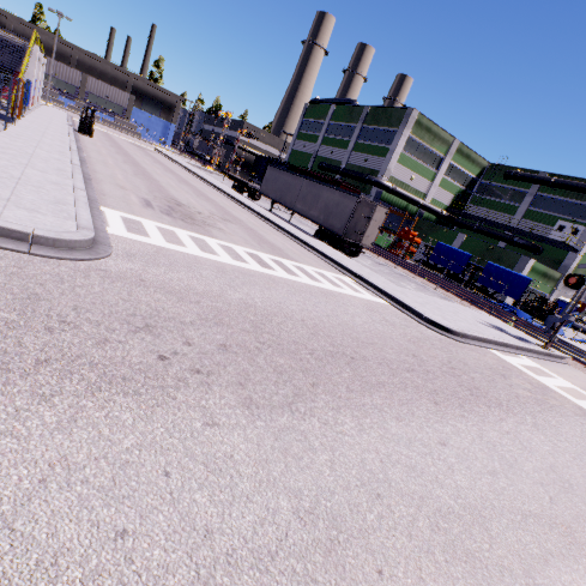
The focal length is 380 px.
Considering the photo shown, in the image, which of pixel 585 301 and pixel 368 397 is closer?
pixel 368 397

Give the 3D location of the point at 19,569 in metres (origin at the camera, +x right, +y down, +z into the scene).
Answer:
(-1.68, 1.70, 2.18)

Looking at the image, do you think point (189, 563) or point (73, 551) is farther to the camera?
point (189, 563)

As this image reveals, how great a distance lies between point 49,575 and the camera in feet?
7.25

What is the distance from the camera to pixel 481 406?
824 centimetres

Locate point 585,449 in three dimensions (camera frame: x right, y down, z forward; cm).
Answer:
(640, 346, 824)

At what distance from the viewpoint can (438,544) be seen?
3.76m

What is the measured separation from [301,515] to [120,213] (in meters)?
11.1

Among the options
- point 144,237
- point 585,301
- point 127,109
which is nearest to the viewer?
point 144,237

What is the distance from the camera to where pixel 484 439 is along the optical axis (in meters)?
6.70

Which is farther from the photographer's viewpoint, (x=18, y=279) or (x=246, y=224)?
(x=246, y=224)

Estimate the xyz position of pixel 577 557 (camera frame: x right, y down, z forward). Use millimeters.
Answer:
(3456, 3230, 4460)

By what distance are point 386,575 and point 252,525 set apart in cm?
126

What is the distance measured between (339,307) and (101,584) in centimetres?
991

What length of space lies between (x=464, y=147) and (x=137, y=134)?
5848cm

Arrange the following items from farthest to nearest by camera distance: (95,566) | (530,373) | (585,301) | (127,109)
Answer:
1. (127,109)
2. (585,301)
3. (530,373)
4. (95,566)

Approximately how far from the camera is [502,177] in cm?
5162

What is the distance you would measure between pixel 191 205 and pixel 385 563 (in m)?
18.7

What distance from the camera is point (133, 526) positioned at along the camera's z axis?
2712 millimetres

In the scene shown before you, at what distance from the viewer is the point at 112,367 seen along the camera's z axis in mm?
4471

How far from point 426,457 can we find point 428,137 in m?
48.7

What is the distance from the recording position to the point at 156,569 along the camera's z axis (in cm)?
248

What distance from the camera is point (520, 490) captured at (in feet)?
17.9
